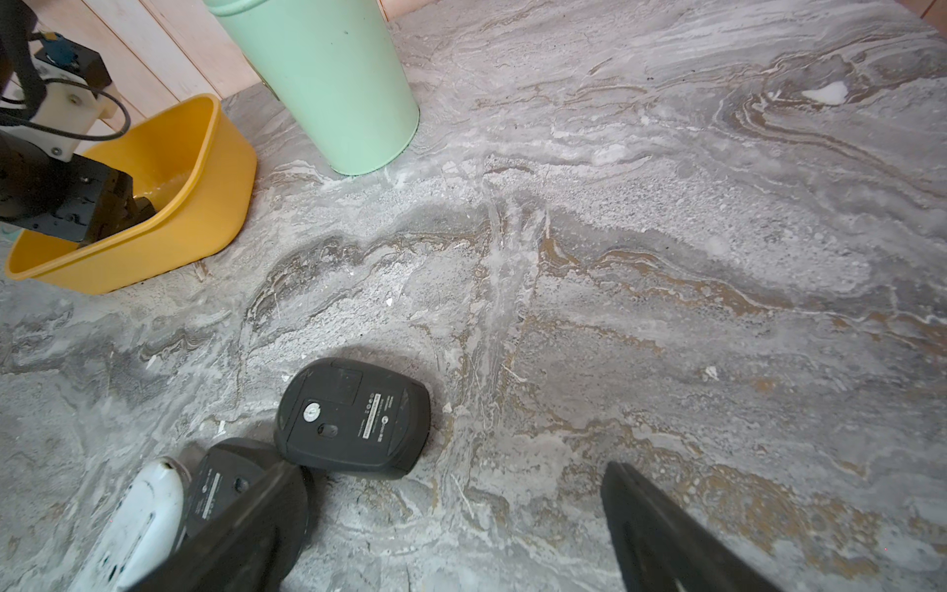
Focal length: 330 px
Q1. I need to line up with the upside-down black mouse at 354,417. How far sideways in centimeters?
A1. 6.0 cm to the left

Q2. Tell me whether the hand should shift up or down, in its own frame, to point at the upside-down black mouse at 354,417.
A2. down

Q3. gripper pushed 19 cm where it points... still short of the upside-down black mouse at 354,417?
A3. no

